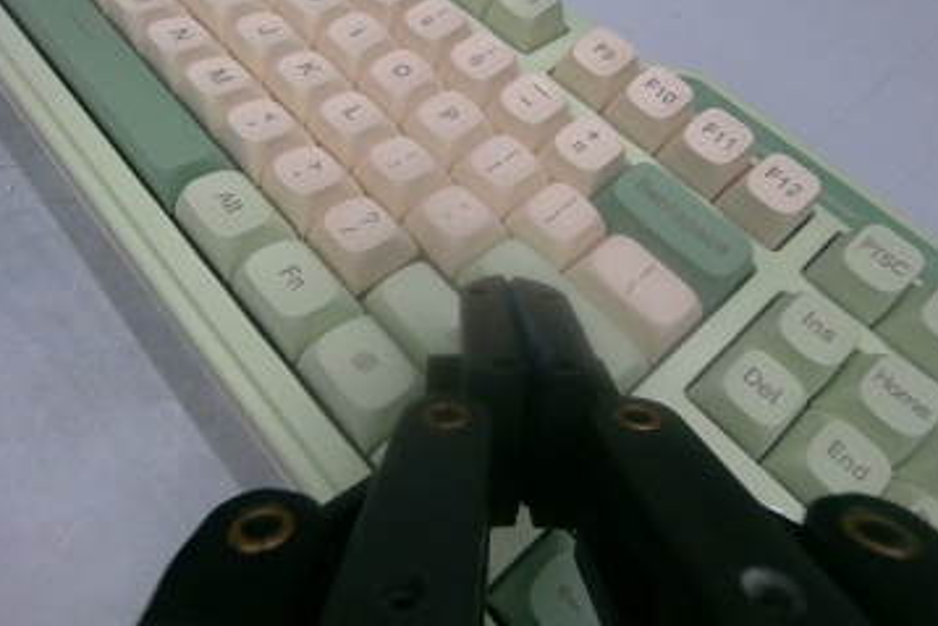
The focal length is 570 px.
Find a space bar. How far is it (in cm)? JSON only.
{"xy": [166, 147], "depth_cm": 12.5}
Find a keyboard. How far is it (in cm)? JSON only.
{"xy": [331, 155], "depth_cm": 13.5}
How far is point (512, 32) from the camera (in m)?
0.16
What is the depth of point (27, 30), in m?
0.15
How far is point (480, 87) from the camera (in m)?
0.14
